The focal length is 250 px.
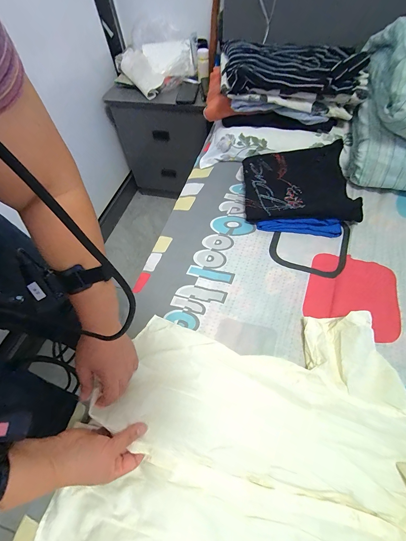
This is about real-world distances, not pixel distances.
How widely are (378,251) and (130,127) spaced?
1179 mm

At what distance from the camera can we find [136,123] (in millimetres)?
1177

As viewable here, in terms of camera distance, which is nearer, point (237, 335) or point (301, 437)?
point (301, 437)

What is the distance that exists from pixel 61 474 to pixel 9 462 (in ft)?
0.19

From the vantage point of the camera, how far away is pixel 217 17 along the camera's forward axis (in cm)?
100.4

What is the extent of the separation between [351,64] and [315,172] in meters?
0.32

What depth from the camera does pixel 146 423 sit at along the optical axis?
1.252 ft

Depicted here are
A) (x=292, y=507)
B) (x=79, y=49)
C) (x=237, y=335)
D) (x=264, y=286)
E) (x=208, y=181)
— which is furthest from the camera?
(x=79, y=49)

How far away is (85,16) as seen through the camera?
102.1 cm

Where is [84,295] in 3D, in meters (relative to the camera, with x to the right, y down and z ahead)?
(-0.163, 0.033, 0.348)

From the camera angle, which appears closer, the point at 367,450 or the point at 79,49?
the point at 367,450

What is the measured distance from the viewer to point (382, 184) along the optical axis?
0.68 m

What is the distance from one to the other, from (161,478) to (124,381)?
154mm

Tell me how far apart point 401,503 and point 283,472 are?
6.65 inches

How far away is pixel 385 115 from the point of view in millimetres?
576

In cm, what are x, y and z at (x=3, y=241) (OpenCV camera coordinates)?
(-35.3, -5.2, 45.2)

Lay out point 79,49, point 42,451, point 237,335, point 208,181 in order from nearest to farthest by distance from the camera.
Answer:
point 42,451 < point 237,335 < point 208,181 < point 79,49

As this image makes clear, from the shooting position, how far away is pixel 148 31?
1.19 metres

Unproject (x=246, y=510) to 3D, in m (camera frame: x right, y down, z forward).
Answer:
(0.063, 0.340, 0.362)

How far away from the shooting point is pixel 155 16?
1.15 metres

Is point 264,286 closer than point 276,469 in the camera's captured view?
No

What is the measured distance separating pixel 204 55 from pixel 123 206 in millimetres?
834

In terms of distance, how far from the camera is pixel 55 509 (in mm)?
394
